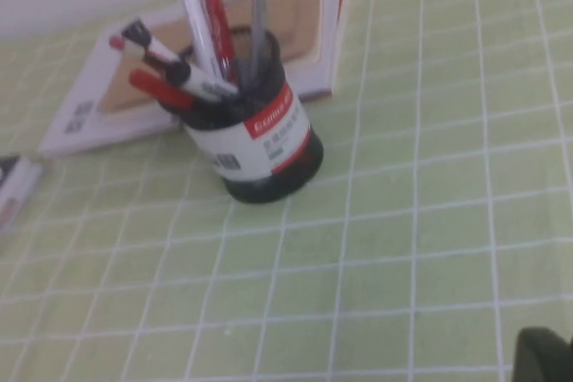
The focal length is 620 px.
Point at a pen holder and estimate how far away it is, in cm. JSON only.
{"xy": [255, 135], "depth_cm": 42.2}
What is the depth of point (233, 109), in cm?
40.5
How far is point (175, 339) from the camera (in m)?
0.417
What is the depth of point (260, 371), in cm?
37.8
